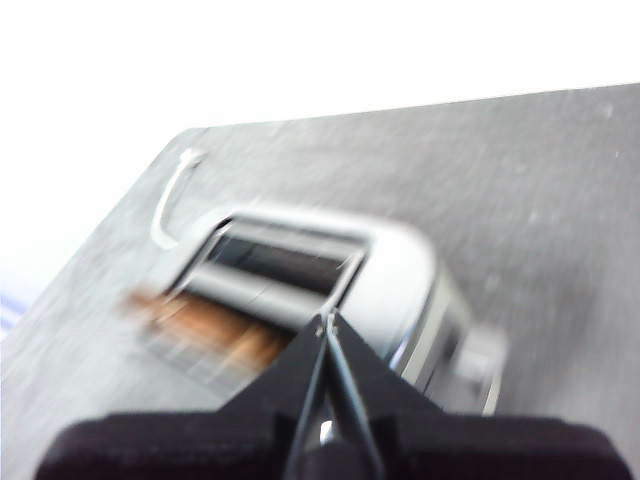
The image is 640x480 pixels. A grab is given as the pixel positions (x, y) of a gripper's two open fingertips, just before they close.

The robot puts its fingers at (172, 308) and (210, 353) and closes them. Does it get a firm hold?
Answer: No

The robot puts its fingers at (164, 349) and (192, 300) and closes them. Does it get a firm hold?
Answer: Yes

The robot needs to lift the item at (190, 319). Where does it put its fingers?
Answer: [[173, 357], [206, 299]]

